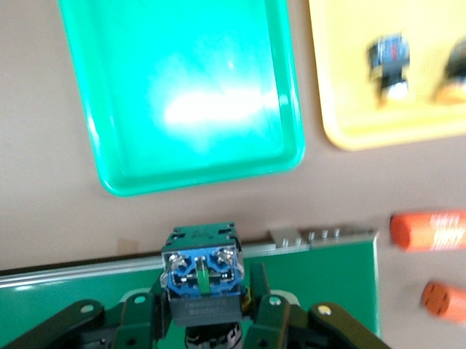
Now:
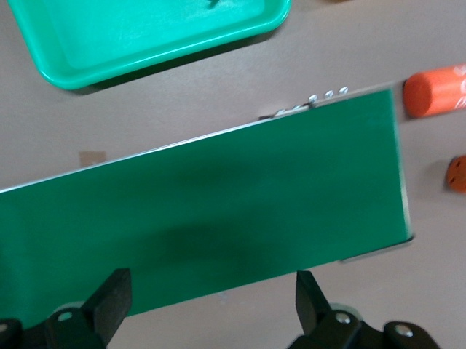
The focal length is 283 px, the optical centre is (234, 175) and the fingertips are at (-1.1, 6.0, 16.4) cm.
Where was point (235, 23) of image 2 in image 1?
[259, 160]
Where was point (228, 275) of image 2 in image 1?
out of view
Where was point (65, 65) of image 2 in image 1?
[120, 175]
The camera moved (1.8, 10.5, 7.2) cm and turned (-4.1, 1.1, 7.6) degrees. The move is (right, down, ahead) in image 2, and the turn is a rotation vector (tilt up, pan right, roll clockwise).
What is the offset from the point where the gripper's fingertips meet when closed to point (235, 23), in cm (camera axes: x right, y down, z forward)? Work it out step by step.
In image 1: (259, 160)
Lens distortion: small
Corrected for the turn = (259, 160) rotated by (4.1, -1.1, -7.6) degrees = (250, 137)
Disparity in y = 137 − 23 = 114 px
Pixels from centre = 137 − 175 = -38 px
Depth = (focal length × move down − pixels from centre × move ahead) / disparity = (283 × 10.5 − (-38) × 7.2) / 114 = (2971.5 − (-273.6)) / 114 = 3245.1 / 114 = 28.5 cm
Right of the camera ≈ 0.1 cm
Down from the camera ≈ -15.6 cm
Offset = (right, down, depth) − fingertips = (0.1, -15.6, 28.5) − (-1.1, 6.0, 16.4) = (1.2, -21.6, 12.1) cm
Between the fingers? no
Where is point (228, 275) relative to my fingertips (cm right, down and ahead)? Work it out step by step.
In image 1: out of view, so can't triangulate
Depth ≈ 27.0 cm
Right of the camera = (x − centre x) × depth / focal length = (228 − 234) × 27.0 / 283 = -0.6 cm
Down from the camera = (y − centre y) × depth / focal length = (275 − 175) × 27.0 / 283 = 9.5 cm
Offset = (right, down, depth) − fingertips = (-0.6, 9.5, 27.0) − (-1.1, 6.0, 16.4) = (0.5, 3.5, 10.6) cm
Between the fingers? no
